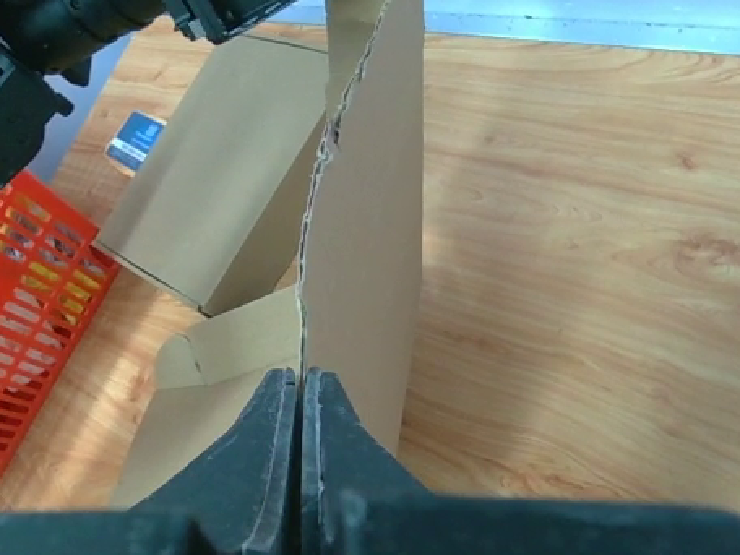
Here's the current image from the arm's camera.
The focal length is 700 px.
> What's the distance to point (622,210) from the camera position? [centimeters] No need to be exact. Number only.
52
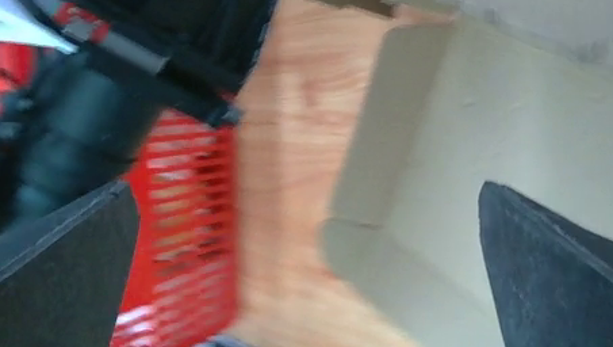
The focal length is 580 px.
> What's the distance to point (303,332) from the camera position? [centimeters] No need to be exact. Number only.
59
